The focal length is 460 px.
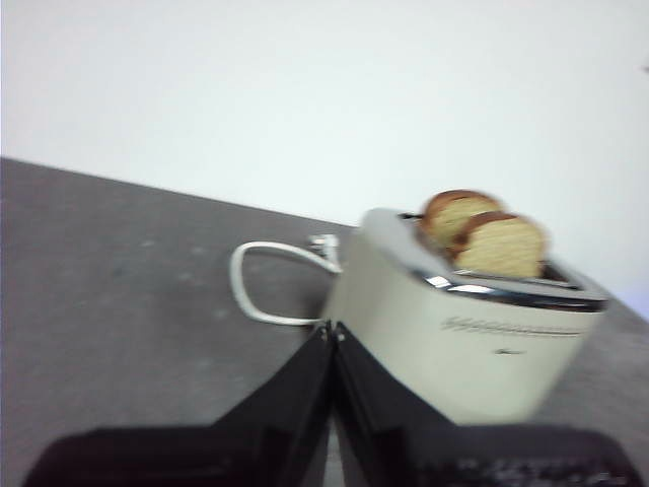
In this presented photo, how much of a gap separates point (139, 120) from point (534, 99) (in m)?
0.747

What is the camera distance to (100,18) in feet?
2.198

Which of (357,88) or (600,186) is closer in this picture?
(357,88)

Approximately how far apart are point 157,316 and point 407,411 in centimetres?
47.3

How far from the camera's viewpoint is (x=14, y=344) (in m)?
0.409

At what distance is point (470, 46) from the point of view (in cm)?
84.1

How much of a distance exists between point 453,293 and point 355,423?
290 millimetres

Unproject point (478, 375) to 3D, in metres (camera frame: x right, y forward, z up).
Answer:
(0.134, 0.424, -0.121)

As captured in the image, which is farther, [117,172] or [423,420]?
[117,172]

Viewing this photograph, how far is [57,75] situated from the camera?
2.257 ft

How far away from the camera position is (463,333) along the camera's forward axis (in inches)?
15.24

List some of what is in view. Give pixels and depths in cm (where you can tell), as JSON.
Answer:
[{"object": "bread", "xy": [499, 247], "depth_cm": 42.1}, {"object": "cable", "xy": [237, 275]}]

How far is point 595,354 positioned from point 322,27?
2.326ft

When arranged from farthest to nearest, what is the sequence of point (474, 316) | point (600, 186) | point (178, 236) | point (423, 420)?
point (600, 186), point (178, 236), point (474, 316), point (423, 420)

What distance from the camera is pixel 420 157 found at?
926 millimetres

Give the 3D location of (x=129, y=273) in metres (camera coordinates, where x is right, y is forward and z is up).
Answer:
(-0.245, 0.560, -0.035)

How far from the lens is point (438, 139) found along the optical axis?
0.918 m

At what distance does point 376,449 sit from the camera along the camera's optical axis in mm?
72
